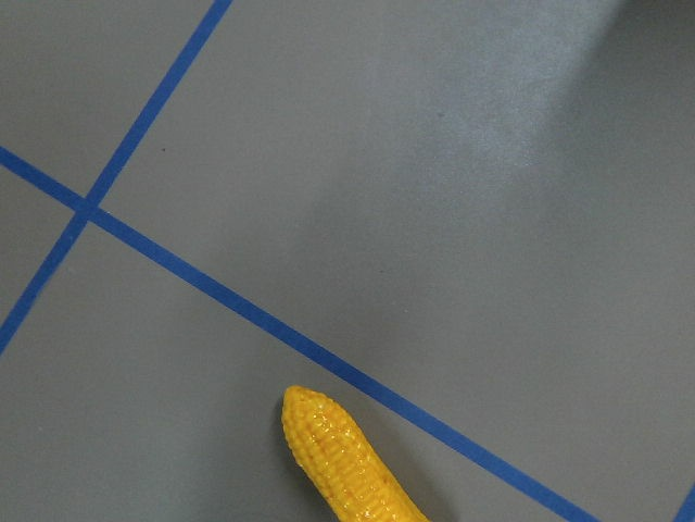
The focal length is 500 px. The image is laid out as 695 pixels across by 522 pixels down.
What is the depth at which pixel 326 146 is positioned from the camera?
0.998 feet

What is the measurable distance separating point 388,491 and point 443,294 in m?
0.112

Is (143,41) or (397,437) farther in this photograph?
(143,41)

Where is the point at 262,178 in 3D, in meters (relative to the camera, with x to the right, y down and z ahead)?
(-0.052, -0.049, 0.304)

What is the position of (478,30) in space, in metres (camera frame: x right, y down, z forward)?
(0.080, -0.140, 0.306)

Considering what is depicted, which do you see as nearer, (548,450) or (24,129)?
(548,450)

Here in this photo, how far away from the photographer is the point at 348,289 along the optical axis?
11.76 inches

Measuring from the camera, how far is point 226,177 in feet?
1.001

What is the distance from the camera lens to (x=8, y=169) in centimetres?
31.0

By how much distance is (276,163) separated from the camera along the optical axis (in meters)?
0.304

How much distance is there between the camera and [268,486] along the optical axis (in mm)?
293

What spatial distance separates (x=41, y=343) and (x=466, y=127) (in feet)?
0.945

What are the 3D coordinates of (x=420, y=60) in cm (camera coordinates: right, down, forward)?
(4.5, -12.1, 30.6)

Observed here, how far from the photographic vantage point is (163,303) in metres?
0.302

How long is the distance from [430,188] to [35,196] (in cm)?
24.3

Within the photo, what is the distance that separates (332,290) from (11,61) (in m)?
0.250

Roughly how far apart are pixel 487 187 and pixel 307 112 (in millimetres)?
118

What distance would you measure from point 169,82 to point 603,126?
10.46 inches

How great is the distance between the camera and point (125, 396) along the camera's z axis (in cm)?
29.9

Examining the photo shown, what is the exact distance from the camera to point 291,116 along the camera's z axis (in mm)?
306
